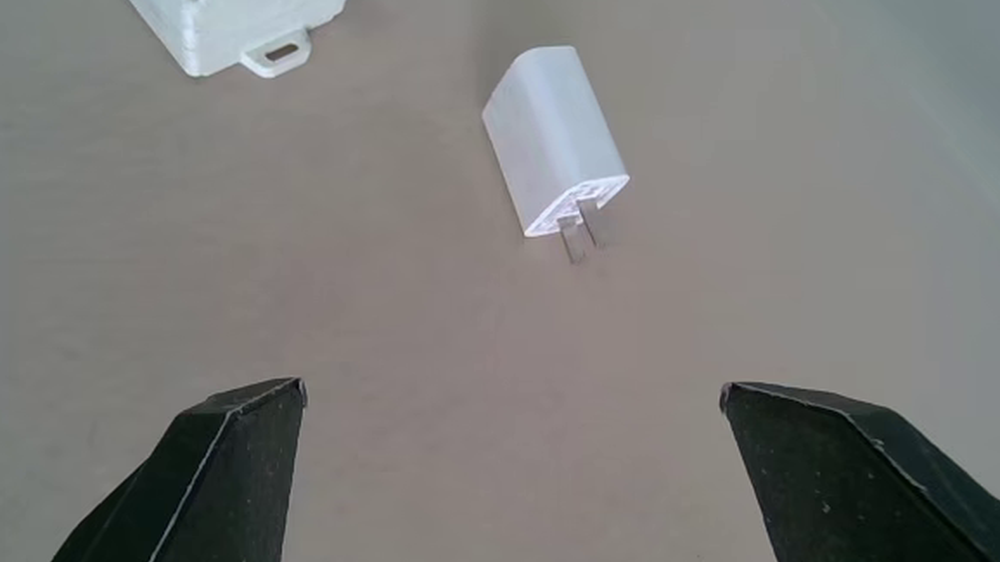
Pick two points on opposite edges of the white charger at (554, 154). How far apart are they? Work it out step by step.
Real size ~ 3.9 cm
Edges: (504, 175), (609, 131)
Size in pixels = sqrt((609 - 504)**2 + (175 - 131)**2) = 114 px
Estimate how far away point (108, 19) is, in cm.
20.9
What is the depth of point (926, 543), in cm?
6.3
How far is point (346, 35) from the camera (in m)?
0.24
